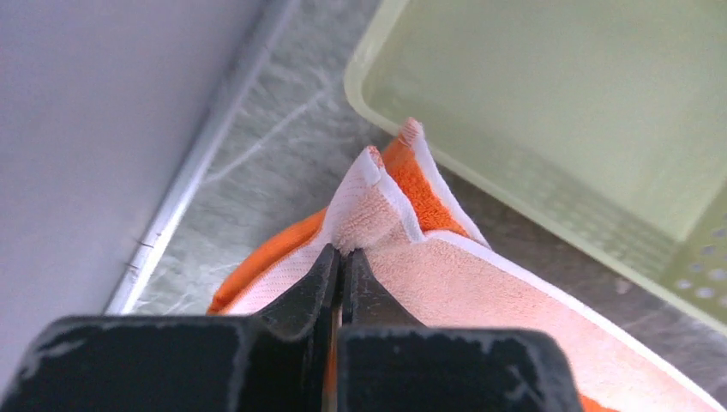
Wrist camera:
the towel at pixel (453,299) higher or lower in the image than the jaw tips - lower
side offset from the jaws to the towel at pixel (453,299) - right by 5.8cm
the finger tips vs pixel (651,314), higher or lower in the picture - higher
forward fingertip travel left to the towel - 1.4cm
